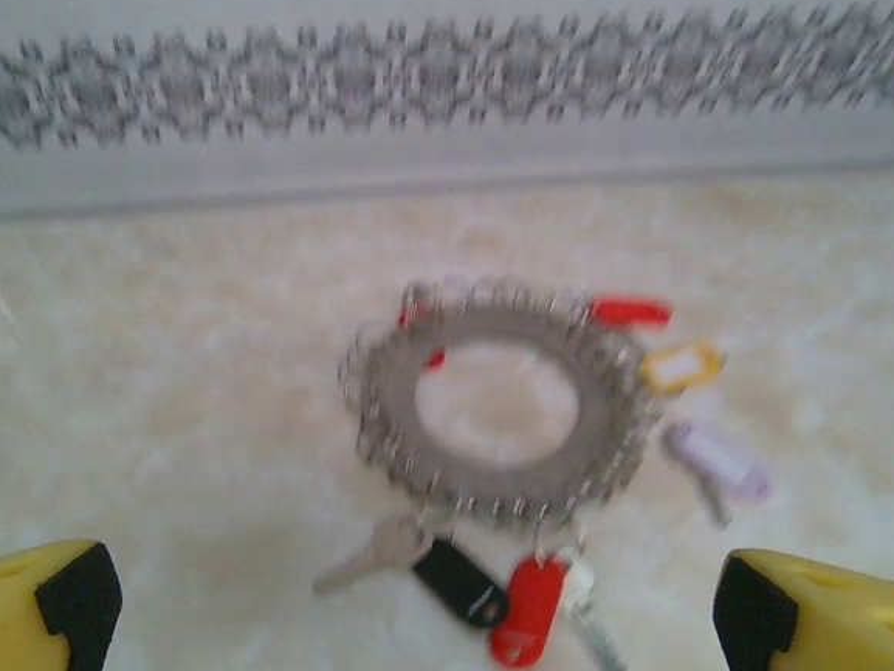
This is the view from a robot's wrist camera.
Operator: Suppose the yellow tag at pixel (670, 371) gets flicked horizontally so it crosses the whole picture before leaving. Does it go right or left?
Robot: Left.
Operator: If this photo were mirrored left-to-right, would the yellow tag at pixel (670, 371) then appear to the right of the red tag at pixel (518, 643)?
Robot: No.
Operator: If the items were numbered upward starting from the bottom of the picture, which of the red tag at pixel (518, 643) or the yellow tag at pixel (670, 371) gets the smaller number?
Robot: The red tag.
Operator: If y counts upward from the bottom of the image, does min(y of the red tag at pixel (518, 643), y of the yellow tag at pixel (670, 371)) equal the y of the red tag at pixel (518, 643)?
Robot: Yes.
